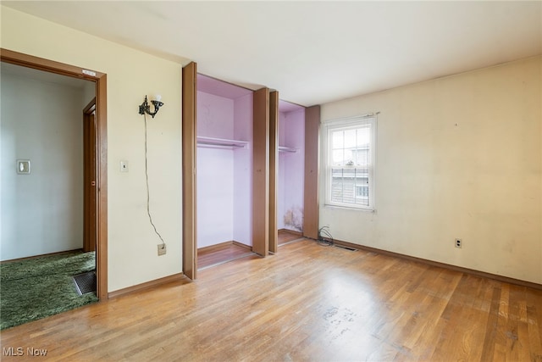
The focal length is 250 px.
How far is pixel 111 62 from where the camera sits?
7.78 feet

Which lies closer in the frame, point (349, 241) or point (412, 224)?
point (412, 224)

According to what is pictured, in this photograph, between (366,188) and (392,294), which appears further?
(366,188)

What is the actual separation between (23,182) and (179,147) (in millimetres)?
2481

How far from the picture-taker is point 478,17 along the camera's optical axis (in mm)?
1966

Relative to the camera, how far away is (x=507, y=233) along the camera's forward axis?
2814mm

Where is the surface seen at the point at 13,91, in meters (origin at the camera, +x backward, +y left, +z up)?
(-3.38, 3.51, 1.22)

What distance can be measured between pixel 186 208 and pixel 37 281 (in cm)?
178

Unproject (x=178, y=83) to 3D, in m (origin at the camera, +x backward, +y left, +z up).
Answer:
(-2.84, 1.06, 1.12)

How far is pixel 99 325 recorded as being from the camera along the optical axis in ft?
6.45

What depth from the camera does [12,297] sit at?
2.35 metres

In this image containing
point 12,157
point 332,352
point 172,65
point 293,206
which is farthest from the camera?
point 293,206

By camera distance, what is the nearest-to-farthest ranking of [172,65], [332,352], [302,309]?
[332,352], [302,309], [172,65]

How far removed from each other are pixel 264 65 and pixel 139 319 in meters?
2.81

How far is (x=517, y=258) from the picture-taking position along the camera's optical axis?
2.76 meters

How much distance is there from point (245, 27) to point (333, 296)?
8.62ft

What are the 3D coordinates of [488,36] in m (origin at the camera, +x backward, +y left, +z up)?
(-2.23, -1.96, 1.30)

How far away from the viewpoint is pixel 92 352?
1.68 metres

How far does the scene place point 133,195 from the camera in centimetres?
253

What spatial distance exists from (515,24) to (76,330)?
14.1 ft

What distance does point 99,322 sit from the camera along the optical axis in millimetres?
2012

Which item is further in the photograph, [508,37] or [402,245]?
[402,245]

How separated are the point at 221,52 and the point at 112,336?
2.68m
